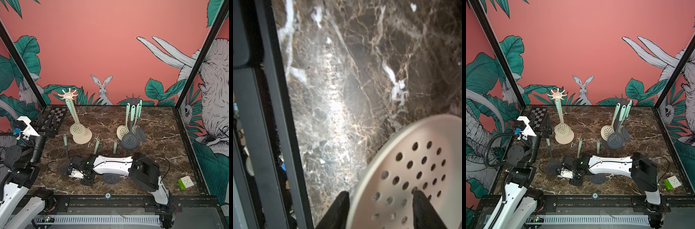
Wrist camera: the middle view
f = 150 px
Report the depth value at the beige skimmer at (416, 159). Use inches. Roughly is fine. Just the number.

3

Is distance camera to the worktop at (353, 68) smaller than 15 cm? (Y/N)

Y

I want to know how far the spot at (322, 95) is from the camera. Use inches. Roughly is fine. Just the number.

5

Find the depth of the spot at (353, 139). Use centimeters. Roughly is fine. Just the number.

12

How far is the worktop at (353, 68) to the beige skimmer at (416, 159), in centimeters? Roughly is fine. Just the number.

7

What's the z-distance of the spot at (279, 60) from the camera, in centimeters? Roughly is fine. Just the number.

13

